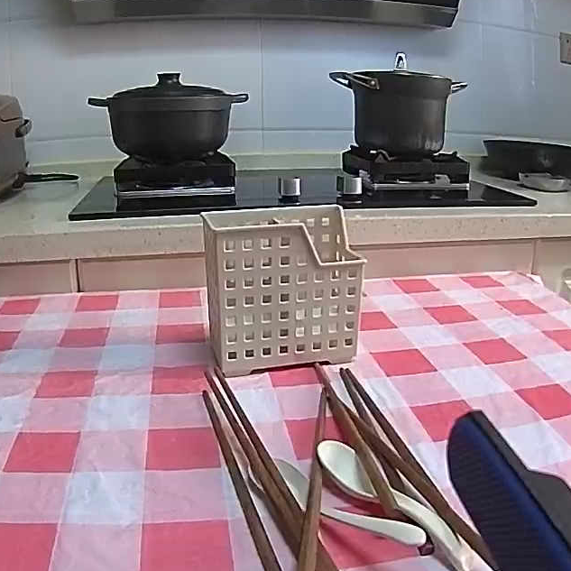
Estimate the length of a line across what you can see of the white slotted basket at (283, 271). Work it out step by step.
Actual size ~ 15.1 cm
Edges: (207, 294), (362, 286)
Size in pixels = sqrt((362 - 207)**2 + (294 - 286)**2) = 155 px
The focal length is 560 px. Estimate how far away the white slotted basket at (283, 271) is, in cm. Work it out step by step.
Distance = focal length * actual size / size in pixels = 560 * 15.1 / 155 = 54.6 cm
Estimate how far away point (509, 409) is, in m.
0.44
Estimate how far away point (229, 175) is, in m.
0.98
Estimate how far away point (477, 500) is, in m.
0.10
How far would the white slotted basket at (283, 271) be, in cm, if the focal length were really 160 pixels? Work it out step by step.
Distance = focal length * actual size / size in pixels = 160 * 15.1 / 155 = 15.6 cm
